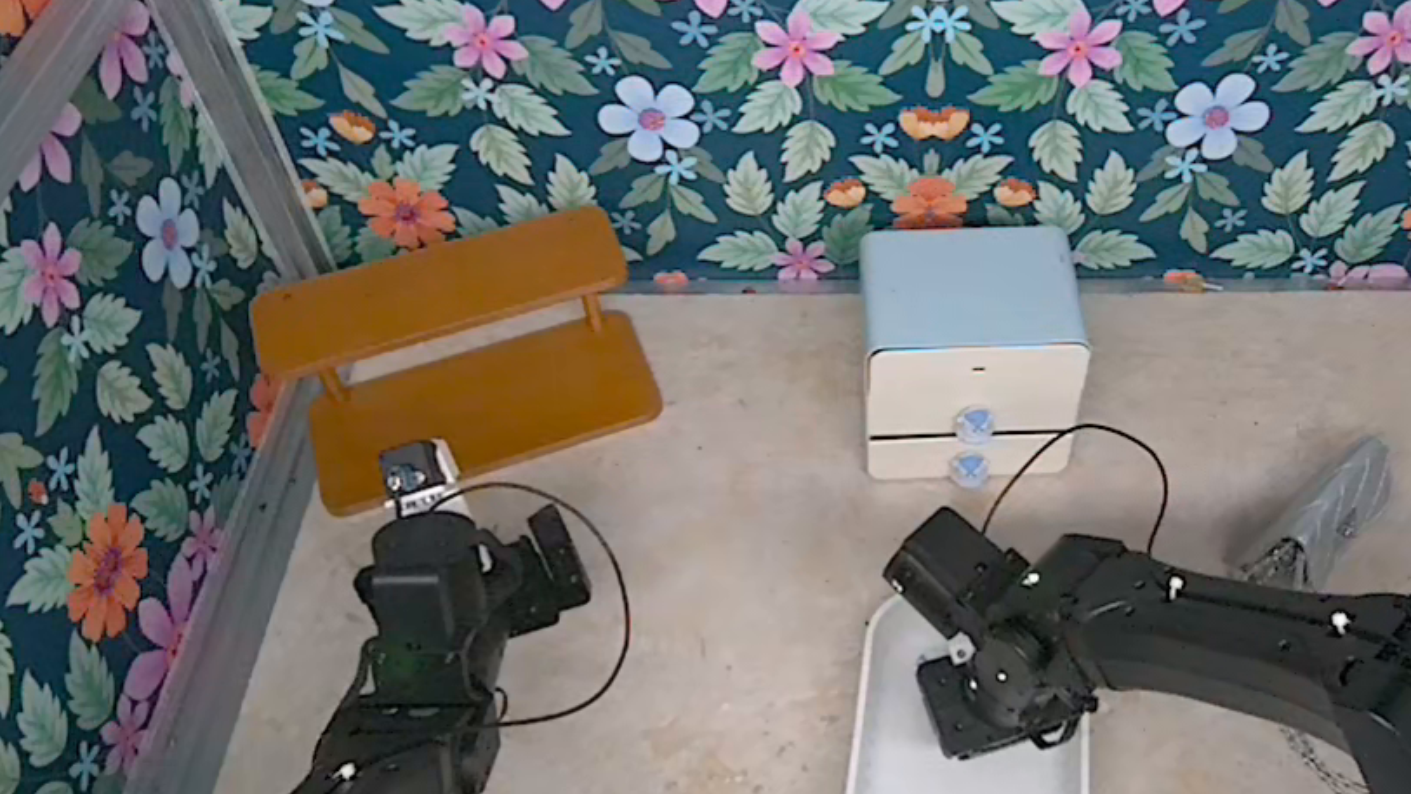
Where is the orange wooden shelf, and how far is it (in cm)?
(595, 377), 116.1 cm
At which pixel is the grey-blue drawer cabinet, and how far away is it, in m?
(973, 348), 0.964 m
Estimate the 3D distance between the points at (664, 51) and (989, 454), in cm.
43.3
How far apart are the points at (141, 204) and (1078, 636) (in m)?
0.799
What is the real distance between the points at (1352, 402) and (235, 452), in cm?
100.6
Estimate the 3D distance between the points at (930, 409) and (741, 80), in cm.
33.1
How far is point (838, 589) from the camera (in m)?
1.017
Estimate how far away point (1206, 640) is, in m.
0.602
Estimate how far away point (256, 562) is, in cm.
105.7
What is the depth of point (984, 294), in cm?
100.1
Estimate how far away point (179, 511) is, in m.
1.052
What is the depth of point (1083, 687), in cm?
68.9
